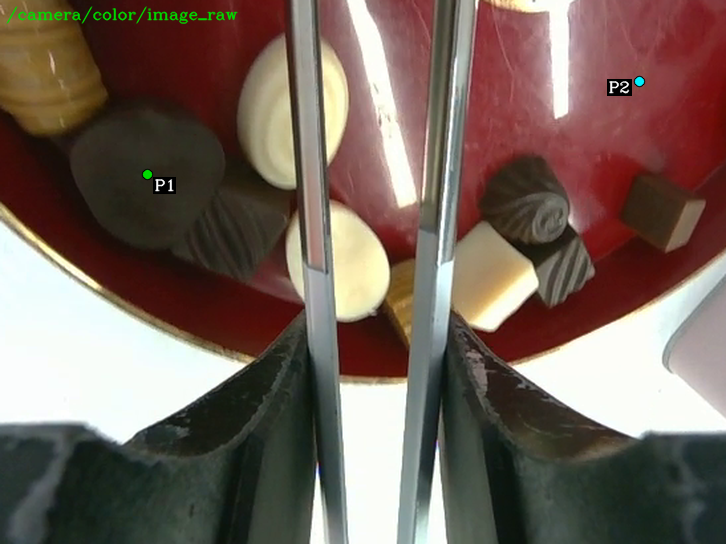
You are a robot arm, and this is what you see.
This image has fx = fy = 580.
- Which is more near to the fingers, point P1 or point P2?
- Point P1.
